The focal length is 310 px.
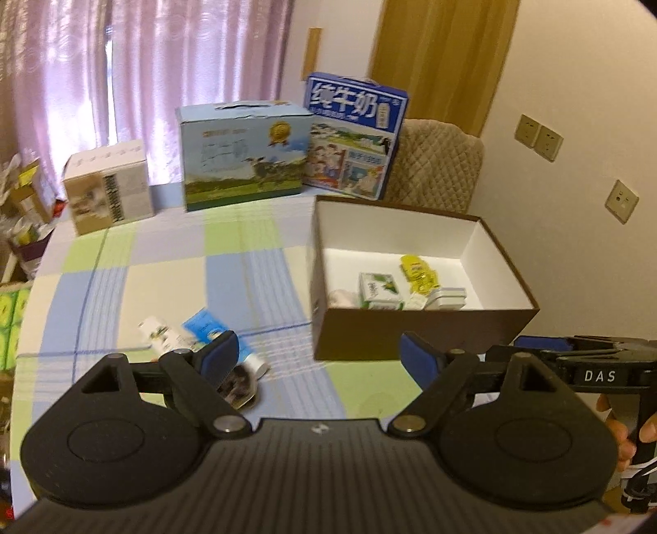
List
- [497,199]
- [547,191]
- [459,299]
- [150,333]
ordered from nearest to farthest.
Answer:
[150,333] → [459,299] → [547,191] → [497,199]

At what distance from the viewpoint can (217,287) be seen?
0.481 metres

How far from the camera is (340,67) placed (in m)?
0.784

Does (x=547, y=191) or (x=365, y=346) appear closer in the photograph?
(x=365, y=346)

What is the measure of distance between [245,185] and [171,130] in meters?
1.010

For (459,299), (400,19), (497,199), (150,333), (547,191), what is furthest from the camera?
(497,199)

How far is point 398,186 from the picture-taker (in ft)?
2.860

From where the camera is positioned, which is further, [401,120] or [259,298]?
[401,120]

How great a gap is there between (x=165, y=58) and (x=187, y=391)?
1.544 metres

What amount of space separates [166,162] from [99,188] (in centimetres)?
108.0

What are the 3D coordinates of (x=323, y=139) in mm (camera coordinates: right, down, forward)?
(7, -291, 684)

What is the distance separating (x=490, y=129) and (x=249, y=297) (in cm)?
97.9

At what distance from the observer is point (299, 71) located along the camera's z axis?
1.076 metres

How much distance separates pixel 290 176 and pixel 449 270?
41.0 cm

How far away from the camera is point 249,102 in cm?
60.3

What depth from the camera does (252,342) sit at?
42.1 cm

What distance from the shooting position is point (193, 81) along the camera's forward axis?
1206 mm

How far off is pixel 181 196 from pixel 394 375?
58.5 centimetres

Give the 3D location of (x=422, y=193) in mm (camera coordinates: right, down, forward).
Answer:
(324, -218, 923)

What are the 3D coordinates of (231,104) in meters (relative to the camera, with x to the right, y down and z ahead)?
(-0.192, -0.340, 0.582)

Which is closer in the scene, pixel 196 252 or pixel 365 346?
pixel 365 346

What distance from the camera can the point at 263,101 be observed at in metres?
0.623

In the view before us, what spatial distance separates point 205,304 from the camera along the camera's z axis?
1.483 ft
